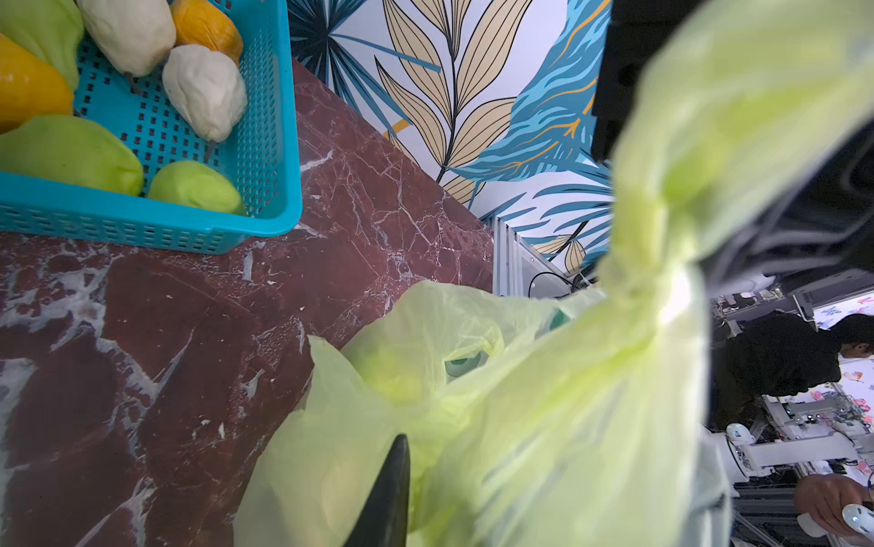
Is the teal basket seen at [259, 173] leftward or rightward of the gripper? left
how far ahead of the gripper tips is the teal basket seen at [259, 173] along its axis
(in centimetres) 25.3
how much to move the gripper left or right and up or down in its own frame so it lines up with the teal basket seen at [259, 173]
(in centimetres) left 17.6; up 3.2
